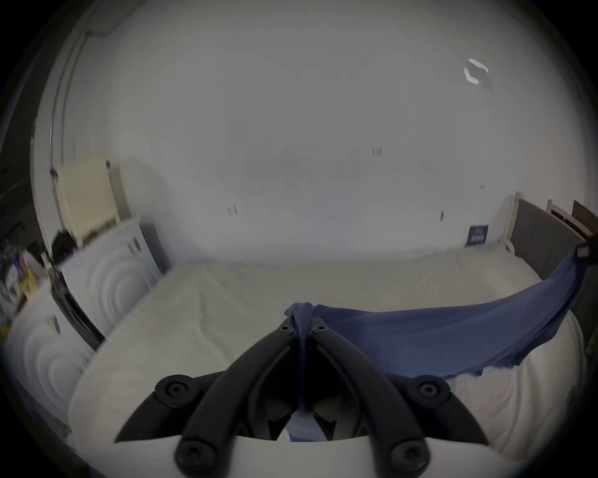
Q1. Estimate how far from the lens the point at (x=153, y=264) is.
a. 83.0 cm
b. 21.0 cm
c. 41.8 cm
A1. a

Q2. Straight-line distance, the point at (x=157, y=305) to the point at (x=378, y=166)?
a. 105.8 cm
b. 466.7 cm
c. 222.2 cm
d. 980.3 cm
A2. a

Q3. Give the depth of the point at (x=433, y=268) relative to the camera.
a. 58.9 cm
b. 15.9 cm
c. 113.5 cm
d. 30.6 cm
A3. a

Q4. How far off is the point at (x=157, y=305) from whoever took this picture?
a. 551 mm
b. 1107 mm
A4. a

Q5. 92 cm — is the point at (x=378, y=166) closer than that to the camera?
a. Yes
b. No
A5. a

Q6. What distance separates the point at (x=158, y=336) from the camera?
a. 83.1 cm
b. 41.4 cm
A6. b

